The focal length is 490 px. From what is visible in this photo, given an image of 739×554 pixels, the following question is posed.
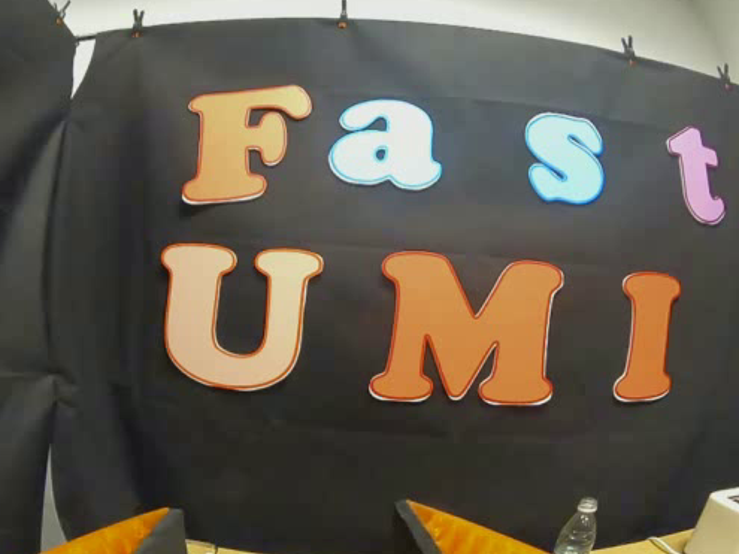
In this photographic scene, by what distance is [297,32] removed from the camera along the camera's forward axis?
824 mm

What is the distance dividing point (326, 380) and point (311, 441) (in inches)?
4.81

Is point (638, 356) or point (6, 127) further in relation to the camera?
point (638, 356)

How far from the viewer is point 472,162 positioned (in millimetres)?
815

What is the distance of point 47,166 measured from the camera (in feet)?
2.253

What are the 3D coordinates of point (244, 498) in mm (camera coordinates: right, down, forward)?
(-203, 440, 731)

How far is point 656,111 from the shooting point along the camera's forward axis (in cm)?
88.1

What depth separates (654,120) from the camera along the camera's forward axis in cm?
87.7

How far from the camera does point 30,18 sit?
547mm

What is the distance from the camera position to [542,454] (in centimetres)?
77.6

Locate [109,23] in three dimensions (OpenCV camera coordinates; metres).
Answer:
(-0.562, -0.666, 0.823)

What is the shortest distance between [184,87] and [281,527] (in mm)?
942

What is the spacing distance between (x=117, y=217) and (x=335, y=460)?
617 mm

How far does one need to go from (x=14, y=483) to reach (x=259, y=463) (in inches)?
17.42

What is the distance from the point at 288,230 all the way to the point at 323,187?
0.335 feet

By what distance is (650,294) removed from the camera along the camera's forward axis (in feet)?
2.702

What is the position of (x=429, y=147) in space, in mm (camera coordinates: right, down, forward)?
(111, -256, 809)

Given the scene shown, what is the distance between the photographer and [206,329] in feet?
2.449

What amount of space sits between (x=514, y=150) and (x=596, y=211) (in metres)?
0.205

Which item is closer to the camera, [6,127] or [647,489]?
[6,127]

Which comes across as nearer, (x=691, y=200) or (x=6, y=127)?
(x=6, y=127)
